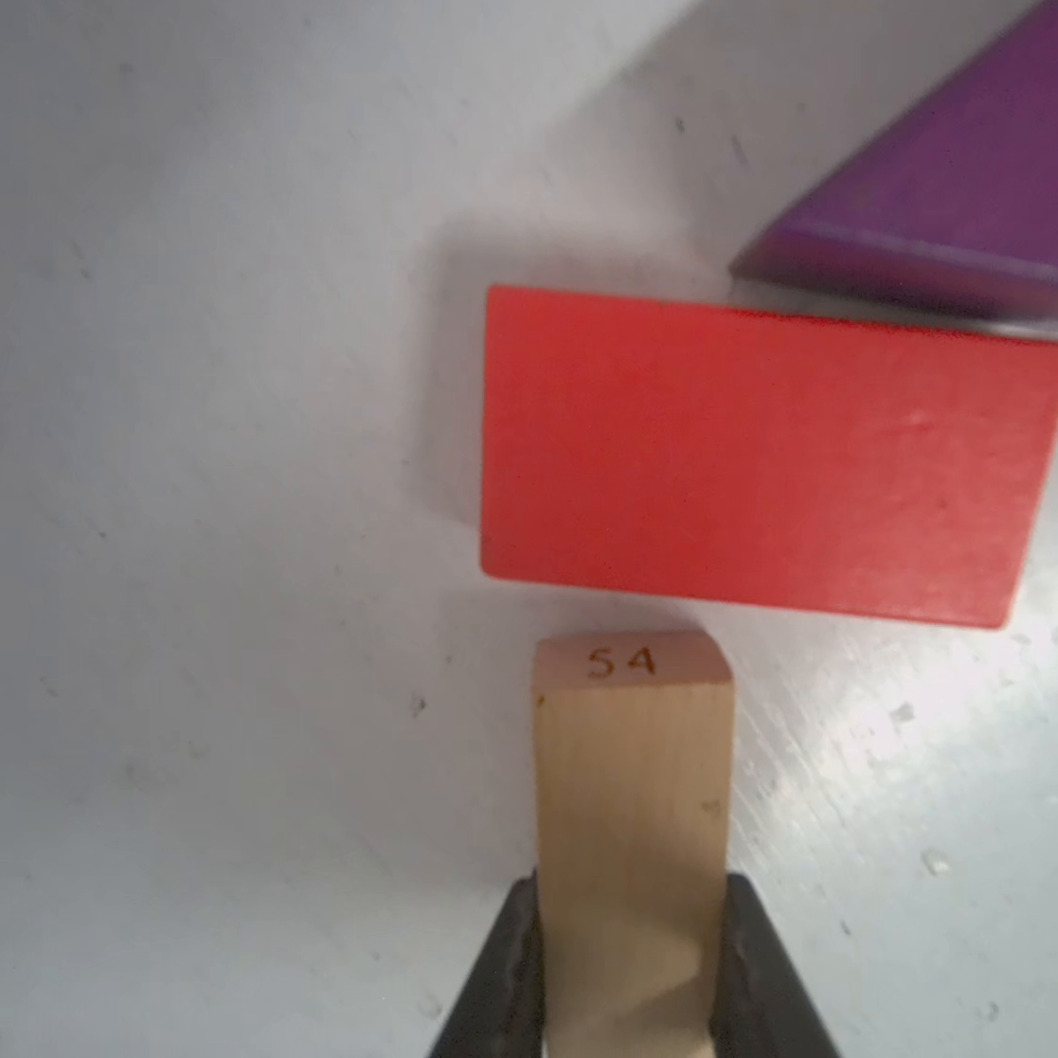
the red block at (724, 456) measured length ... 2.3 in.
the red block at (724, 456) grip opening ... 1.1 in.
